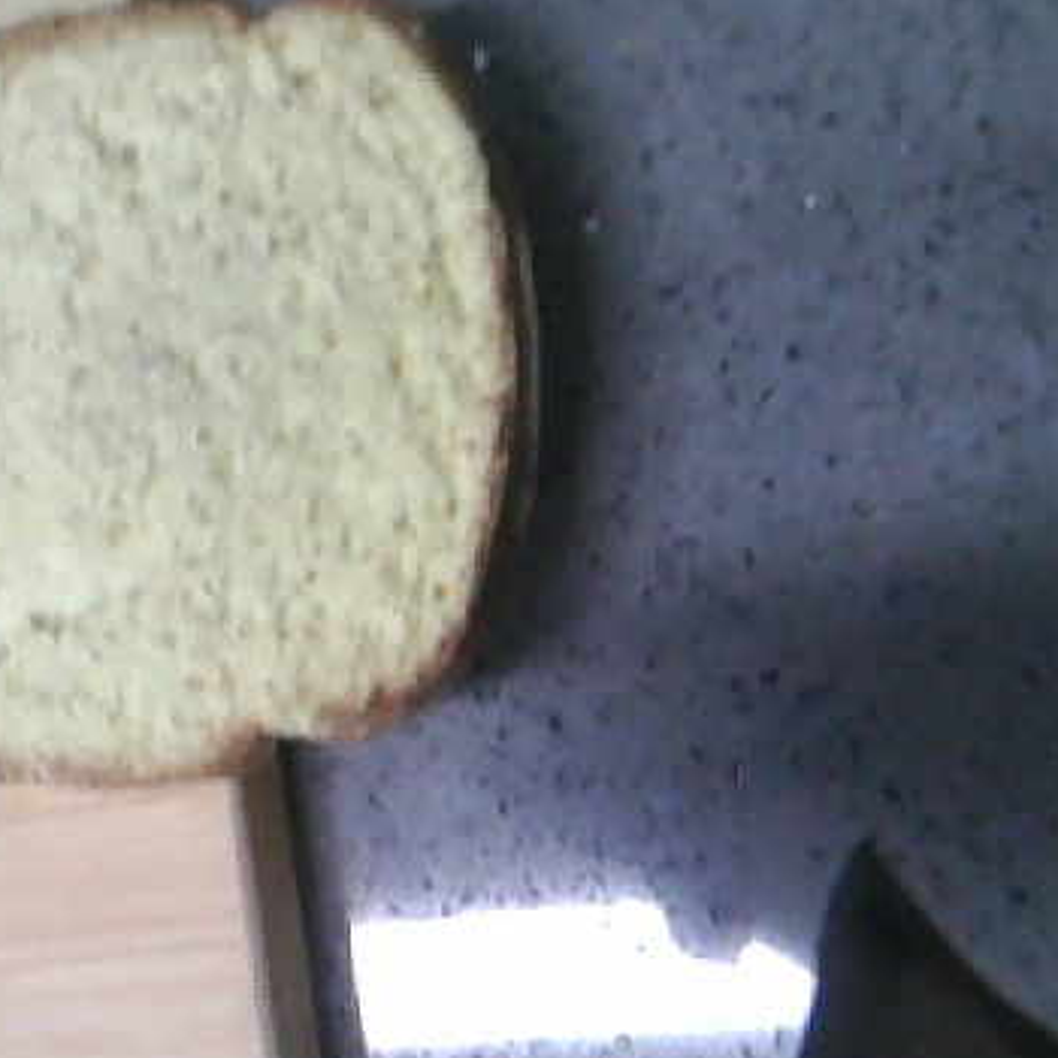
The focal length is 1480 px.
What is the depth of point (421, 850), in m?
0.23
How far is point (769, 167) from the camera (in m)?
0.21
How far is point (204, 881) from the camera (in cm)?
23.1
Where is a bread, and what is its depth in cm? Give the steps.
Position in the image: (98, 349)
Edge pixels: (71, 18), (127, 781)
Span in pixels = √((127 - 71)² + (781 - 18)²) = 765 px
True span ≈ 11.2 cm
Distance = focal length · true span / span in pixels = 1480 · 11.2 / 765 = 21.7 cm
